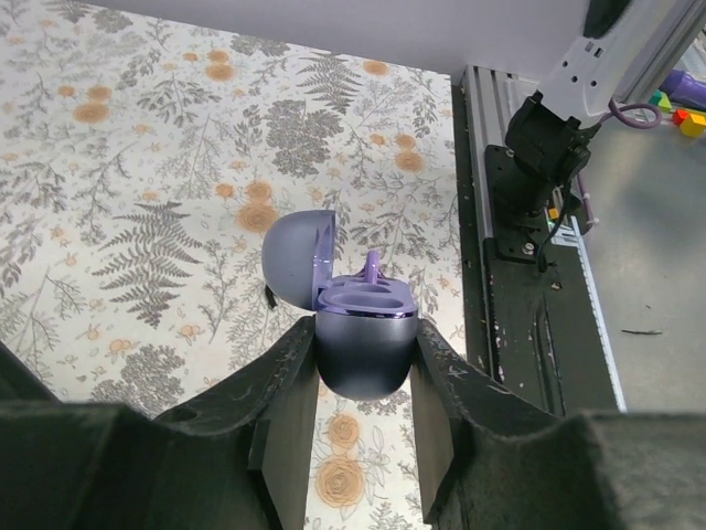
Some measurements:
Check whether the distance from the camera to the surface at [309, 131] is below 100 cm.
Yes

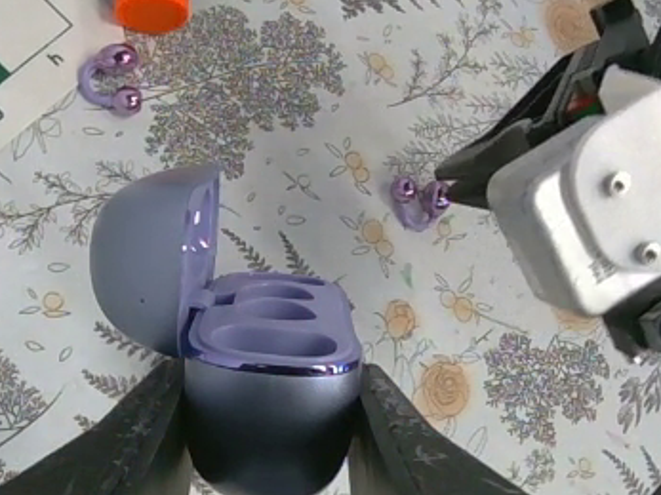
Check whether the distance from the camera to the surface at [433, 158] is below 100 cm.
Yes

